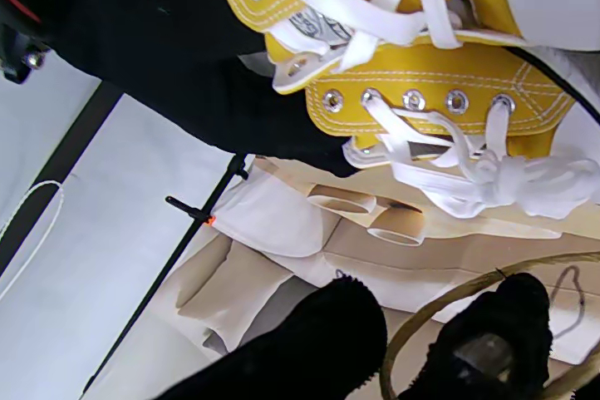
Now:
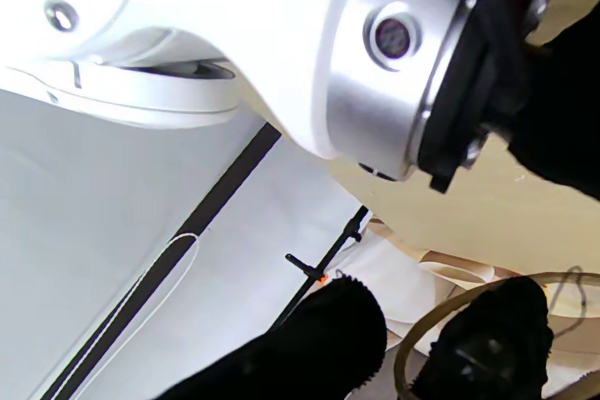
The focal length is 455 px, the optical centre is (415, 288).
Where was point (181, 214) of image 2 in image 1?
[37, 161]
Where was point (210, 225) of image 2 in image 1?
[73, 171]
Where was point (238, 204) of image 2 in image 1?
[103, 145]
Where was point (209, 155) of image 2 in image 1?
[57, 90]
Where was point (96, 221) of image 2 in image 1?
out of view
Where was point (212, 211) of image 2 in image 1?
[72, 157]
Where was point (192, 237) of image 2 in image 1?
[54, 185]
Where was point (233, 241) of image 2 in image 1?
[103, 185]
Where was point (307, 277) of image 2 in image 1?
[192, 219]
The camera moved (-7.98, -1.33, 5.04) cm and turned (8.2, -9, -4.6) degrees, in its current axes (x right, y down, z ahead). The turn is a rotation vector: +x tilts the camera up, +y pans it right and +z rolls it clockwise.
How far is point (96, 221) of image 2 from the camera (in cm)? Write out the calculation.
Match in image 1: out of view, so can't triangulate
Estimated depth ~ 85.6 cm
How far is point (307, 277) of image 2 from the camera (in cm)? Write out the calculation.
Match in image 1: (192, 219)
Lens distortion: small
Without the rotation = (192, 219) rotated by (-8.2, 9, 4.6) degrees = (280, 273)
Parallax in x = 280 - 307 = -27 px
Pixels from centre = 280 - 415 = -135 px
Depth = (focal length * move right - pixels from centre * move ahead) / parallax = (455 * (-7.98) - (-135) * 5.04) / (-27) = (-3630.9 - (-680.4)) / (-27) = -2950.5 / (-27) = 109.3 cm
